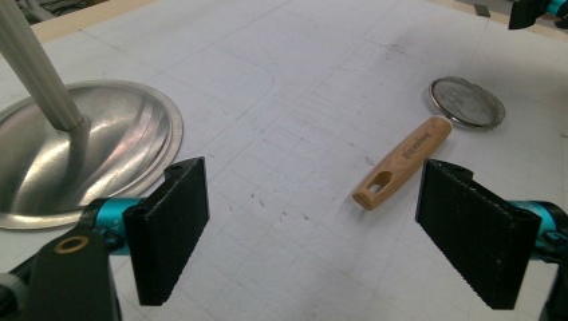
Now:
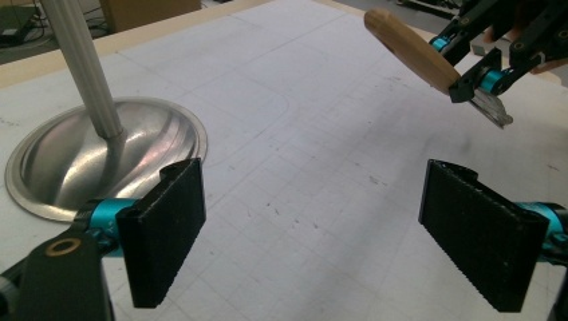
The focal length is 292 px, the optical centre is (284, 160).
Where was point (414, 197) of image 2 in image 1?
[415, 178]
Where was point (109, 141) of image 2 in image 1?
[70, 133]
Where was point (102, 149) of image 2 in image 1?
[64, 143]
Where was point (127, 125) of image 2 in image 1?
[89, 113]
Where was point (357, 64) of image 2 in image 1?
[349, 32]
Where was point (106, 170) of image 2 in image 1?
[70, 167]
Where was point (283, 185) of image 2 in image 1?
[268, 172]
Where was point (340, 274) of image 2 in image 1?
[334, 272]
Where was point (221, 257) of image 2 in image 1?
[200, 260]
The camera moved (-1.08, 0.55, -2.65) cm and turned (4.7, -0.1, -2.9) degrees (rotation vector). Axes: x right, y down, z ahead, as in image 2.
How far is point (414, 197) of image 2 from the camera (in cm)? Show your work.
Match in image 1: (415, 178)
Lens distortion: small
Without the rotation = (415, 178) rotated by (-4.7, 0.1, 2.9) degrees = (415, 209)
Shift in y = 209 - 197 = 12 px
Pixels from centre = 209 - 160 = 49 px
Depth = (focal length * move down - pixels from centre * move ahead) / shift = (292 * 0.55 - 49 * (-2.65)) / 12 = (160.6 - (-129.85)) / 12 = 290.45 / 12 = 24.2 cm
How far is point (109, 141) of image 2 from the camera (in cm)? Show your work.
Match in image 1: (70, 133)
Lens distortion: small
Without the rotation = (70, 133) rotated by (-4.7, 0.1, 2.9) degrees = (73, 146)
Shift in x = 73 - 109 = -36 px
Pixels from centre = 73 - 284 = -211 px
Depth = (focal length * move right - pixels from centre * move ahead) / shift = (292 * (-1.08) - (-211) * (-2.65)) / (-36) = (-315.36 - 559.15) / (-36) = -874.51 / (-36) = 24.3 cm
